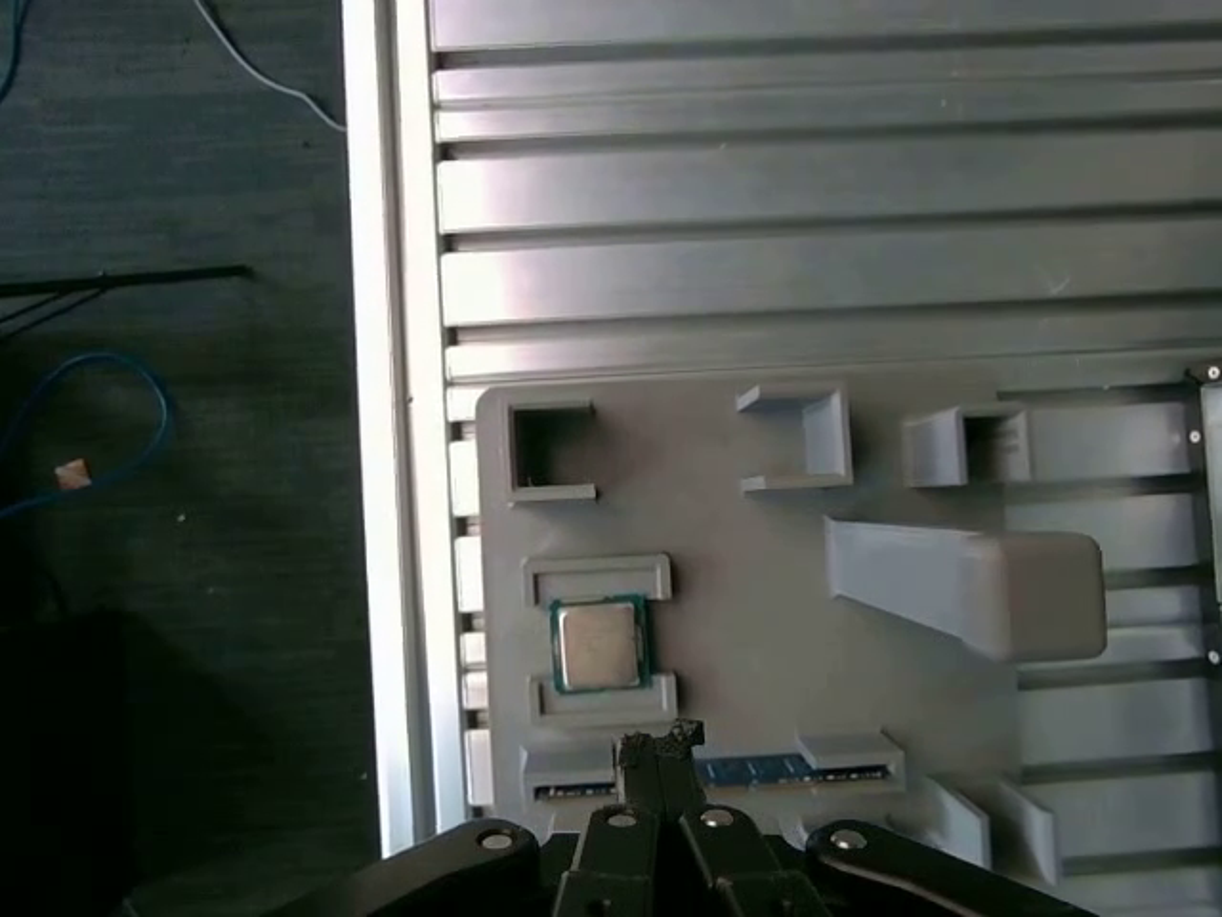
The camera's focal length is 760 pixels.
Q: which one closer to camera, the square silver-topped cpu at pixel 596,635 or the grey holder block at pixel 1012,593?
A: grey holder block
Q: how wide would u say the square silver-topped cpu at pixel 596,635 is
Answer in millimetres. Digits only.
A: 32
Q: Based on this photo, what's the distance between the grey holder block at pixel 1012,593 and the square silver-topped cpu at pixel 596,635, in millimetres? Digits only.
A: 161
